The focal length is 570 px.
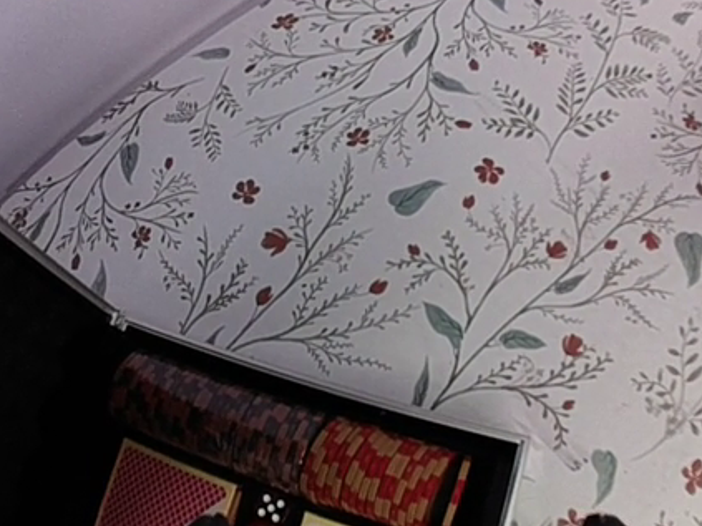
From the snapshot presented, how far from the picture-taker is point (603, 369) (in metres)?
0.26

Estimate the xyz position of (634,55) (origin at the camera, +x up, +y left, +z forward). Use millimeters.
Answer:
(143, -192, 335)

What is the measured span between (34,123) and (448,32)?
305mm

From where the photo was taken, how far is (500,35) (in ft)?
1.17

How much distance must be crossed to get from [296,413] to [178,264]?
0.426ft

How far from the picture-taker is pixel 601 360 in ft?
0.85

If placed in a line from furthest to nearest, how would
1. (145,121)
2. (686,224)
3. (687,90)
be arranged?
(145,121) → (687,90) → (686,224)

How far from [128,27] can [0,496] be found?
0.32 m

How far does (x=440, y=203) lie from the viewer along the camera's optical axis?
0.31m

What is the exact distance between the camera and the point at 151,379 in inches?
9.69

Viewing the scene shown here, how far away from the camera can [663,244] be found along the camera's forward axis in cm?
27.9

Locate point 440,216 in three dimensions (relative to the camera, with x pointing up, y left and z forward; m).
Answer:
(0.025, -0.049, 0.306)

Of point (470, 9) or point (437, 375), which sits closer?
point (437, 375)

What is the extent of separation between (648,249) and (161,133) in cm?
31.2

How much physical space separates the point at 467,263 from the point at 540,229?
0.04 meters

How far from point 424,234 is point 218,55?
0.21 m

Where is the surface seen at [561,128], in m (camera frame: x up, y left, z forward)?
(0.081, -0.126, 0.318)

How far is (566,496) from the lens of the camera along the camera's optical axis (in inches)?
9.35

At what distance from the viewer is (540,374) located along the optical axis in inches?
10.38

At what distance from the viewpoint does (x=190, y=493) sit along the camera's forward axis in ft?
0.78

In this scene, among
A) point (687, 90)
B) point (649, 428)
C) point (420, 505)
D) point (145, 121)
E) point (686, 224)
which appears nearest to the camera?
point (420, 505)

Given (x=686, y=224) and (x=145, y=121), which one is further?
(x=145, y=121)
